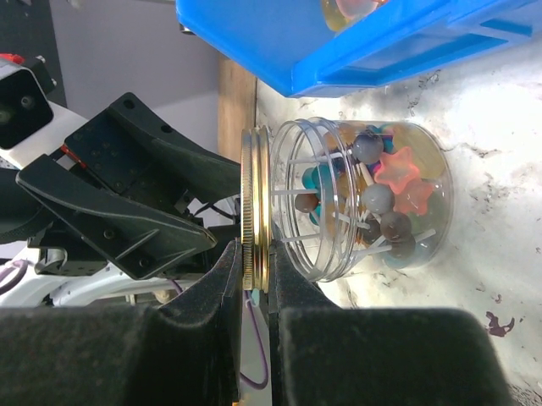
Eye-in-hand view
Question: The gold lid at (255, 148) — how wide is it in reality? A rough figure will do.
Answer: 0.01 m

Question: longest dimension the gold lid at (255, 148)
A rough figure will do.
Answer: 0.07 m

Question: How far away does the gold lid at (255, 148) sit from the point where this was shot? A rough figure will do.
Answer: 0.14 m

